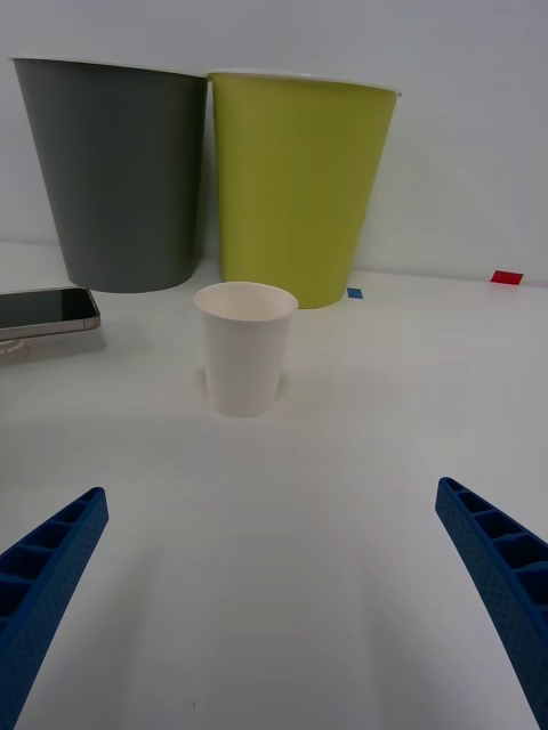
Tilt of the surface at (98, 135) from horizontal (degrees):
81
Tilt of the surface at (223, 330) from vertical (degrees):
9
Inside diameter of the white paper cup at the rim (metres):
0.065
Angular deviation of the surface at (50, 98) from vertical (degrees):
10
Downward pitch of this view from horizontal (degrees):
29
